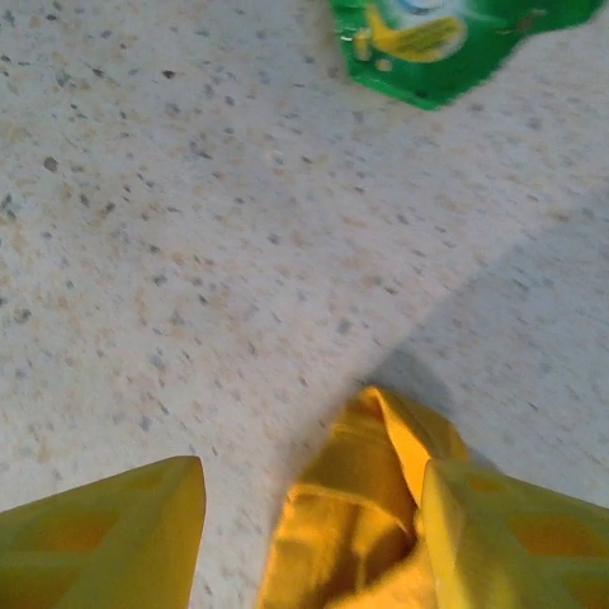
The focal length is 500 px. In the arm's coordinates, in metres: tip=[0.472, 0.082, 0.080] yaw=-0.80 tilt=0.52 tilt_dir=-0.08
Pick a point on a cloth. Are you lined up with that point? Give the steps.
Cloth: at (347, 551)
Where the gripper would land: (228, 386)
Offset right in the image ≈ 0.036 m
Offset up in the image ≈ -0.059 m
Image right, in the arm's axes = (cos(yaw), sin(yaw)) = (cos(-0.80), sin(-0.80)) = (0.697, -0.717)
Image up, in the arm's axes = (-sin(yaw), cos(yaw)) = (0.717, 0.697)
Move = offset right × image right + offset up × image up = 0.036 × (0.697, -0.717) + (-0.059) × (0.717, 0.697) = (-0.017, -0.067) m
New position = tip + move = (0.472, 0.082) + (-0.017, -0.067) = (0.455, 0.015) m
Distance to move = √((-0.017)² + (-0.067)²) = 0.069 m
Lined up (within 0.02 m)? 0.069 ≥ 0.02, so no
